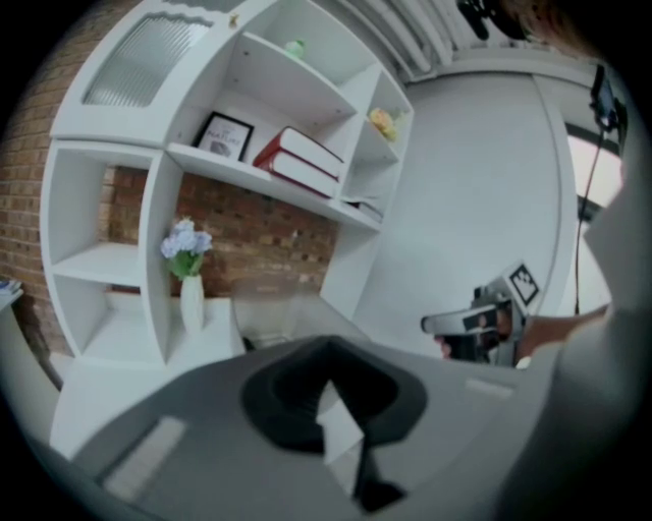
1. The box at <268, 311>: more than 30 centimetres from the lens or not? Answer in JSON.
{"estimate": true}
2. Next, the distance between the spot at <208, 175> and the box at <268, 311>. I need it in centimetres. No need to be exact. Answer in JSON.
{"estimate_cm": 48}
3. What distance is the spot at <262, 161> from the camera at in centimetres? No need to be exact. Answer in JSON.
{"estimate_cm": 33}
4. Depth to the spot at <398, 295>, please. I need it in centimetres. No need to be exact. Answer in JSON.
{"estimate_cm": 84}
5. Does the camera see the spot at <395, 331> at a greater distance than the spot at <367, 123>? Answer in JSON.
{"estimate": true}
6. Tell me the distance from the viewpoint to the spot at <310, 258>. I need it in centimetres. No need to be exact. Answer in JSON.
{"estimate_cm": 81}
